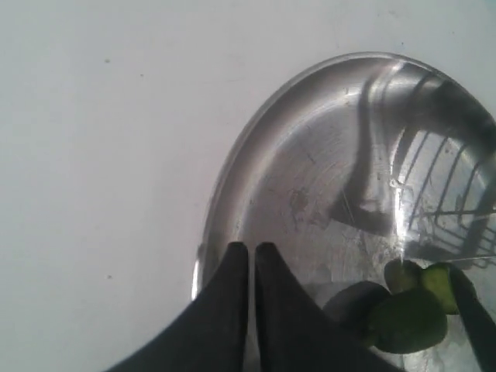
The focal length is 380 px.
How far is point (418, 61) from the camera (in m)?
0.261
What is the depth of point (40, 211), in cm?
15.6
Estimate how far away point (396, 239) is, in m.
0.220
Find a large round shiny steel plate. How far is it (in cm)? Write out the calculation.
Location: (362, 167)
Endpoints: (345, 286), (357, 54)
Apparent span = √((357 - 345)² + (286 - 54)²) = 232 px
Real span ≈ 14.1 cm
Distance from the camera = focal length · real span / apparent span = 380 · 14.1 / 232 = 23.1 cm
